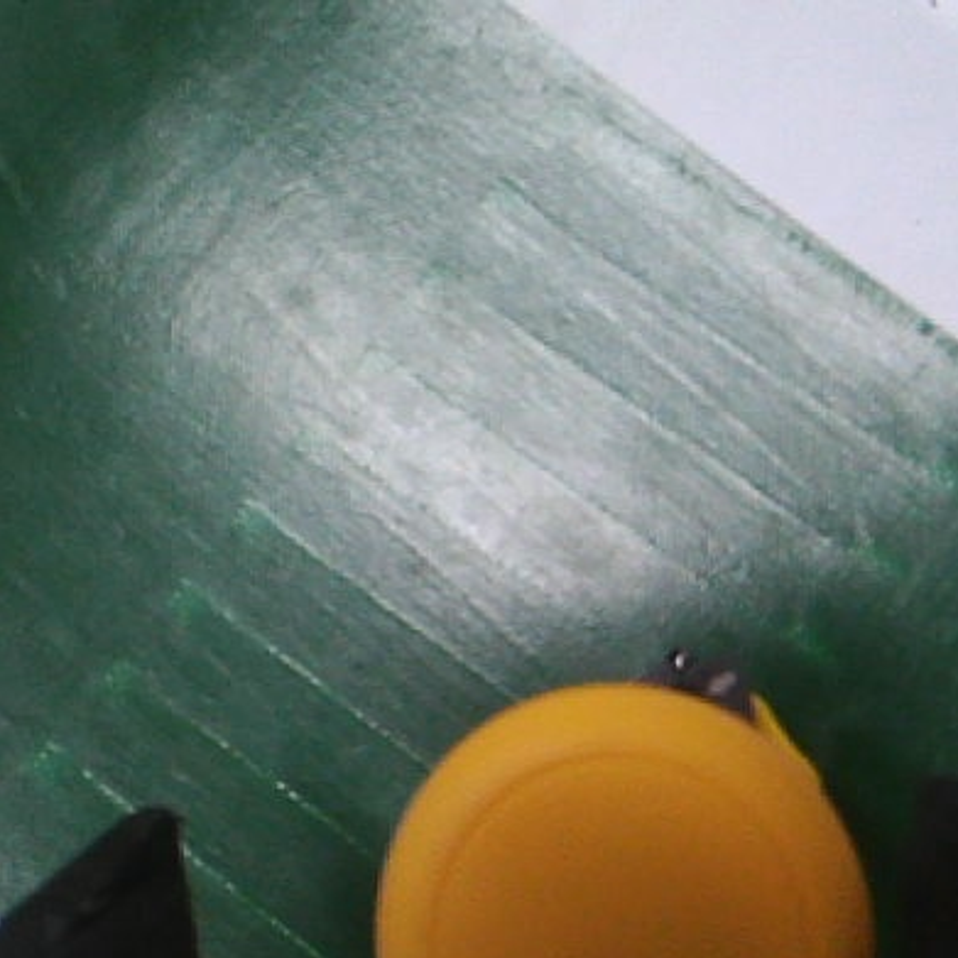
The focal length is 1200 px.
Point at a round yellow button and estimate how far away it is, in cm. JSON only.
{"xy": [623, 924], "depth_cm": 10.5}
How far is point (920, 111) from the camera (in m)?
0.240
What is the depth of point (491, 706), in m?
0.168
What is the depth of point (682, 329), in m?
0.169
